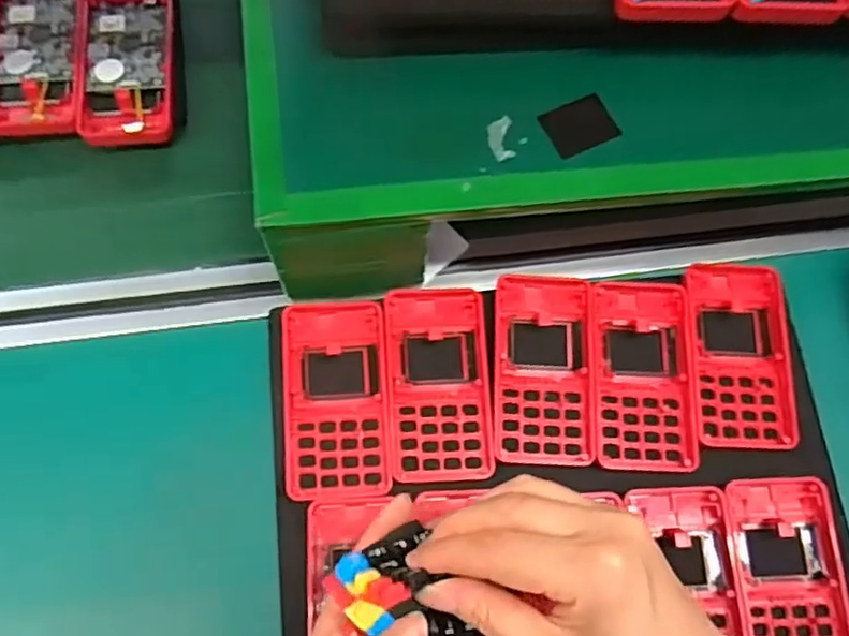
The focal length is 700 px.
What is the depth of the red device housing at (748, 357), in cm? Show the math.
Endpoints: (733, 264), (750, 450)
Real size ≈ 11.9 cm
Apparent size = sqrt((750 - 733)^2 + (450 - 264)^2) = 187 px
Distance from the camera = focal length * real size / apparent size = 700 * 11.9 / 187 = 44.5 cm
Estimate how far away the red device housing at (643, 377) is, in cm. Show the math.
Endpoints: (637, 281), (648, 472)
Real size ≈ 12.0 cm
Apparent size = sqrt((648 - 637)^2 + (472 - 281)^2) = 191 px
Distance from the camera = focal length * real size / apparent size = 700 * 12.0 / 191 = 44.0 cm
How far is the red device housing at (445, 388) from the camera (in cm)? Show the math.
Endpoints: (429, 288), (441, 485)
Real size ≈ 12.1 cm
Apparent size = sqrt((441 - 429)^2 + (485 - 288)^2) = 197 px
Distance from the camera = focal length * real size / apparent size = 700 * 12.1 / 197 = 43.0 cm
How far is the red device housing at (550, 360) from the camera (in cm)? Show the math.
Endpoints: (543, 276), (543, 467)
Real size ≈ 11.9 cm
Apparent size = 467 - 276 = 191 px
Distance from the camera = focal length * real size / apparent size = 700 * 11.9 / 191 = 43.6 cm
